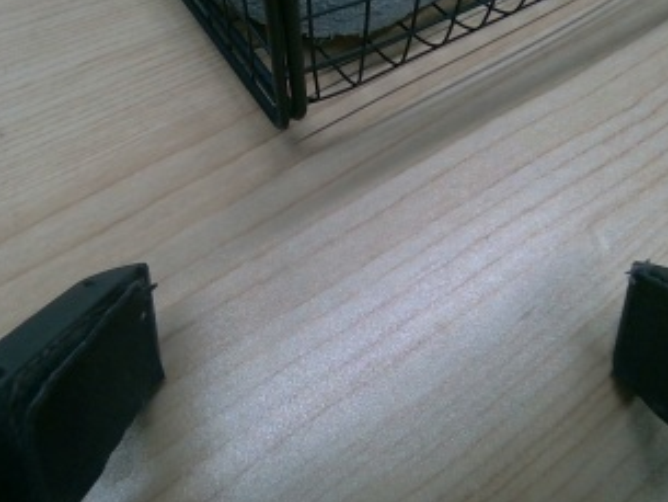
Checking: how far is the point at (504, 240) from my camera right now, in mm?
113 millimeters
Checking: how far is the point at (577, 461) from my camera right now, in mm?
91 millimeters
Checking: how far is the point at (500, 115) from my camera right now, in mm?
131 millimeters
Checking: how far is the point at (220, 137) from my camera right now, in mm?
129 millimeters
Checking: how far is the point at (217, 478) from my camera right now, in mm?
91 millimeters
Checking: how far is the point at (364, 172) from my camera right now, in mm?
123 millimeters
